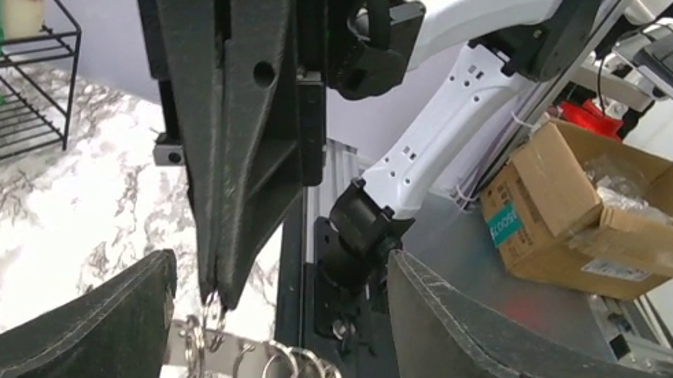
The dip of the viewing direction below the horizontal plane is 34°.
